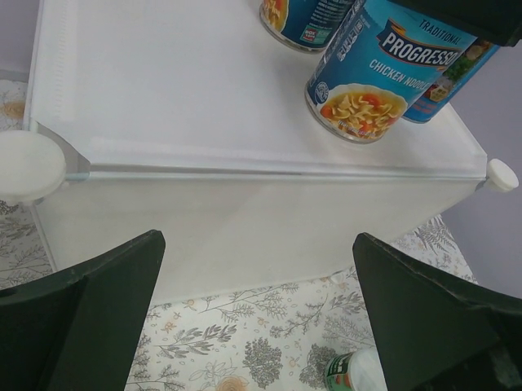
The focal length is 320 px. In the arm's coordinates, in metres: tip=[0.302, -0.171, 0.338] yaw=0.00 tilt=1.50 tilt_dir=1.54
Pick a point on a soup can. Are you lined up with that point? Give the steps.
Soup can: at (388, 52)
Going straight down, the gripper lands at: (156, 353)
Gap right in the picture ≈ 0.073 m
Gap up in the picture ≈ 0.128 m
Picture right, in the arm's axes = (cos(yaw), sin(yaw)) = (cos(0.00), sin(0.00)) = (1.000, 0.000)
Picture up, in the arm's axes = (-sin(yaw), cos(yaw)) = (0.000, 1.000)
Move = gap right × picture right + gap up × picture up = 0.073 × (1.000, 0.000) + 0.128 × (0.000, 1.000) = (0.073, 0.128) m
Target = tip + move = (0.302, -0.171) + (0.073, 0.128) = (0.375, -0.043) m
Length of the move = √(0.073² + 0.128²) = 0.147 m
Lined up (within 0.02 m)? 0.147 ≥ 0.02, so no
